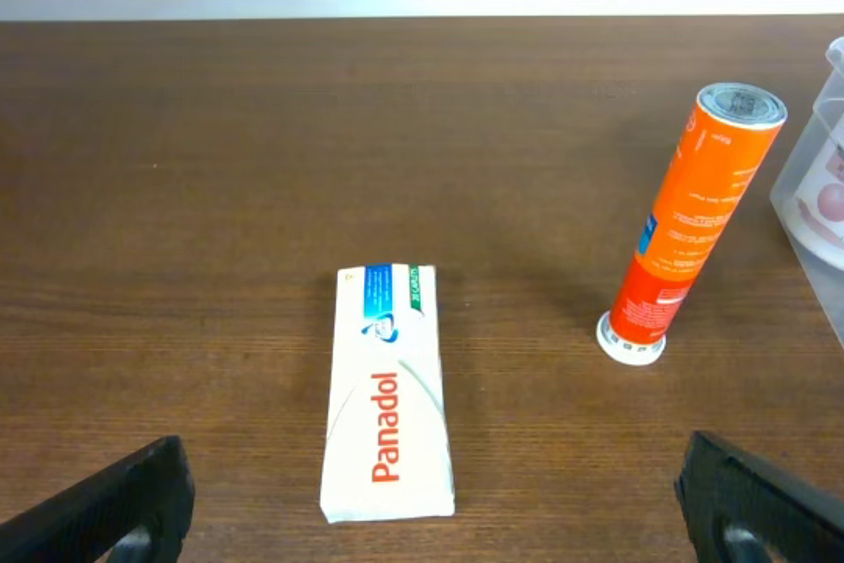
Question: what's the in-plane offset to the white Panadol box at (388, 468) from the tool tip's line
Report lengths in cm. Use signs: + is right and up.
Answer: (-2.0, -8.0)

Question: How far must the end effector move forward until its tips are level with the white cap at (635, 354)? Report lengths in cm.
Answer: 14.5

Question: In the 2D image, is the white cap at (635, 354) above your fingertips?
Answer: yes

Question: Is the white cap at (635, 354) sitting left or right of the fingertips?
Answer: right

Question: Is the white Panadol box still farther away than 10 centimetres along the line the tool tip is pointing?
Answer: no

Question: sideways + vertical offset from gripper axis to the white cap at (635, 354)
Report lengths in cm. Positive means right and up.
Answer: (9.9, -7.4)

